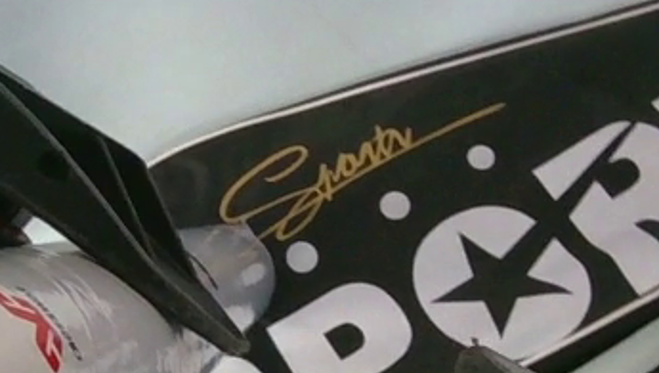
Between the spot at 119,255 and the spot at 245,18, the one closer to the camera is the spot at 119,255.
A straight line from the spot at 151,259 to the spot at 346,33 would be 393 mm long.
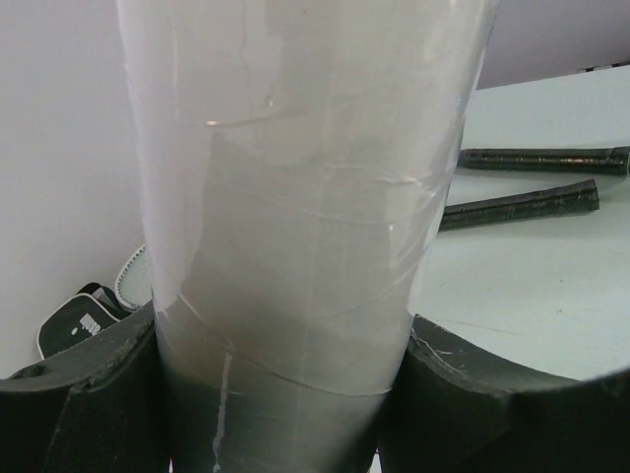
Between the spot at 391,411 and the spot at 116,246, the one closer to the camera is the spot at 391,411.
A straight line from the spot at 116,246 to the spot at 232,345 would be 726 mm long.
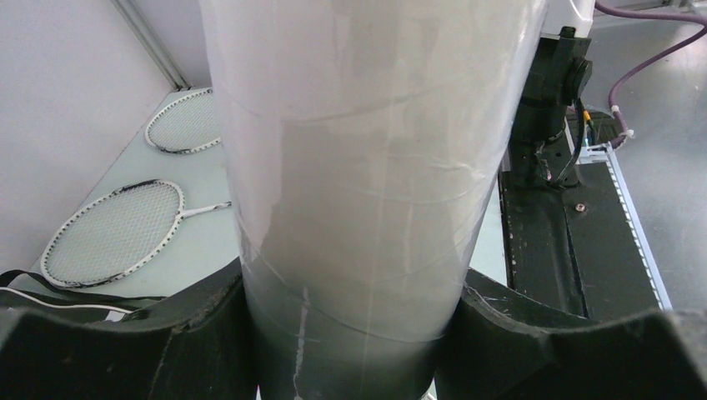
Between the spot at 586,312 and the spot at 403,208, the one closer to the camera is the spot at 403,208.
A straight line from the spot at 403,208 to the spot at 586,312 would be 351 mm long.
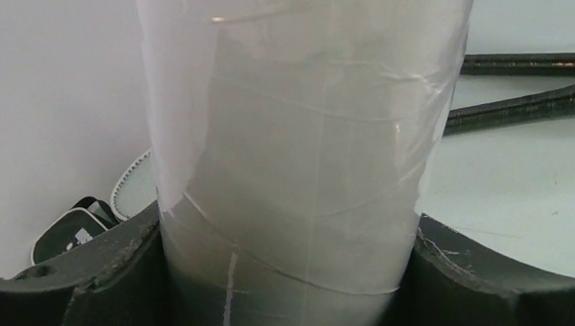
Between the spot at 277,144 and the spot at 504,246, the one closer to the camera is the spot at 277,144.
A straight line from the spot at 363,305 to the spot at 551,241 would be 327 mm long.
